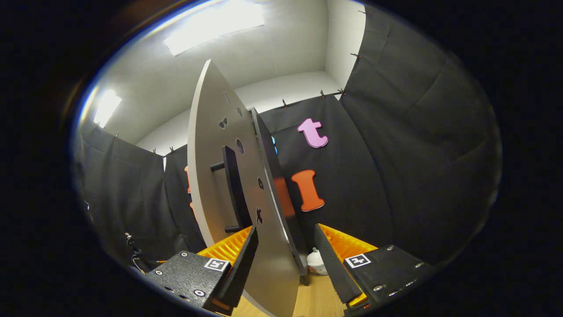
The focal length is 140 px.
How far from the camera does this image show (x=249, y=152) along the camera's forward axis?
39.6 centimetres

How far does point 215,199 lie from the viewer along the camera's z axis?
15.5 cm

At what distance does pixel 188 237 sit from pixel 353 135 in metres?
1.42

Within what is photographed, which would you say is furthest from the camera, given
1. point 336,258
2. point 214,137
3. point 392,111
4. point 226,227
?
point 392,111

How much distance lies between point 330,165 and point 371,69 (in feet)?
2.50

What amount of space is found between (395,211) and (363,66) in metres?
1.07

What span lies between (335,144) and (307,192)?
0.39 metres

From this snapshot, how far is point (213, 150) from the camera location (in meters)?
0.19

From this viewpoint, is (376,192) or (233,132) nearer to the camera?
(233,132)

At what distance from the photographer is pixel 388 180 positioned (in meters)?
0.68

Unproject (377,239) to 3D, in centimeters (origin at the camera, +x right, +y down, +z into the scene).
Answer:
(59.1, 55.0, 60.1)

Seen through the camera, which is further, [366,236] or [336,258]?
[366,236]

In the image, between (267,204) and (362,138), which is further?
(362,138)

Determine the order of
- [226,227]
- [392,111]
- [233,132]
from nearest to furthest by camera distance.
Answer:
[226,227], [233,132], [392,111]

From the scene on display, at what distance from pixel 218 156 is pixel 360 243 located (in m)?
0.22

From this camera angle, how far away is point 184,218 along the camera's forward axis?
78.4cm

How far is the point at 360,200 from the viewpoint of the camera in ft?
2.31

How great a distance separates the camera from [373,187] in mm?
704

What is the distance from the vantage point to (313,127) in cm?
88.3

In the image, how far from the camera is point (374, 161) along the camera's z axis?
29.56 inches

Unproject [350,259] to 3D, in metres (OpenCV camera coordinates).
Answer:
(0.044, 0.071, 0.062)

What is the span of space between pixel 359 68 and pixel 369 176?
0.83m

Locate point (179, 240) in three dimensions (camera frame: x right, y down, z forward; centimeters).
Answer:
(-73.4, 63.2, 64.9)
